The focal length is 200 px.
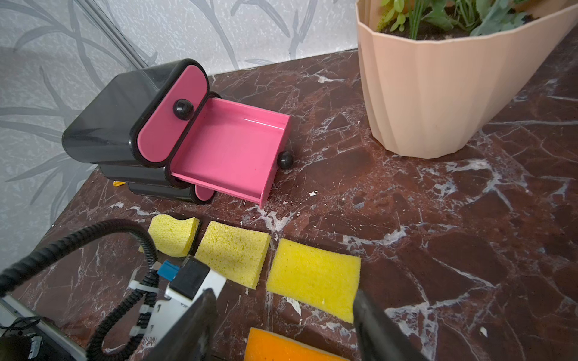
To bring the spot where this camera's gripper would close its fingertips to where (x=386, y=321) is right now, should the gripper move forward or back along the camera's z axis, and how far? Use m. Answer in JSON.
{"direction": "back", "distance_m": 0.023}

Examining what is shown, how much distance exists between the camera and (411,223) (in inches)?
11.00

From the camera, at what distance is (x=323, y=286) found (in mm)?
257

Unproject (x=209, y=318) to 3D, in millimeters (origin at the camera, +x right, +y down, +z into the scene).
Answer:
(-31, 54, 86)

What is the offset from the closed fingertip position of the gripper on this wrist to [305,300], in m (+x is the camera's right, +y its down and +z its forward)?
(0.029, 0.089, 0.161)

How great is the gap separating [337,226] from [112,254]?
468 millimetres

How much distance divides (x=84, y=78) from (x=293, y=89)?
0.682 m

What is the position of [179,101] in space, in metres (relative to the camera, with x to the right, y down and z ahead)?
(-0.158, -0.115, 0.311)

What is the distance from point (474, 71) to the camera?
18.1 cm

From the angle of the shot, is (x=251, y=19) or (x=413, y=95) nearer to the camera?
(x=413, y=95)

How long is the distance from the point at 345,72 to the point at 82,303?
2.334 ft

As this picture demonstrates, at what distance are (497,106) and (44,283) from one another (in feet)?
2.786

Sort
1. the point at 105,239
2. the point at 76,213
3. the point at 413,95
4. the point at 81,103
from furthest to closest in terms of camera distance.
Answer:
the point at 81,103, the point at 76,213, the point at 105,239, the point at 413,95

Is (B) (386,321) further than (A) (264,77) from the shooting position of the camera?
No

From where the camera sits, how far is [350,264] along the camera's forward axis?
260 mm

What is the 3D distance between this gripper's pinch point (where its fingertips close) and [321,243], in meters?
0.220

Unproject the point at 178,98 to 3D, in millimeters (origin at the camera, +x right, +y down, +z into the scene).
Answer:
(-166, -126, 326)

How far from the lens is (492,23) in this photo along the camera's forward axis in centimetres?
20.4

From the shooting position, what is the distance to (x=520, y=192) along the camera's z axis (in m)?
0.257

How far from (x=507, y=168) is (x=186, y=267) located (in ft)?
1.370

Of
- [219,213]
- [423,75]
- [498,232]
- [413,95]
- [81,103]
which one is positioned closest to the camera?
[423,75]

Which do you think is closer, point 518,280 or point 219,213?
point 518,280

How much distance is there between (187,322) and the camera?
0.073 m

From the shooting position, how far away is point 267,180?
316 mm

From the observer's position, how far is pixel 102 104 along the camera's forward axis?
34.9 cm

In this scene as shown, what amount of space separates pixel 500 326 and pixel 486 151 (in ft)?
0.697

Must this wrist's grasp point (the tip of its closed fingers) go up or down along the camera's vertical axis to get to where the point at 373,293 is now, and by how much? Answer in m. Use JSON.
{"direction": "down", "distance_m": 0.079}
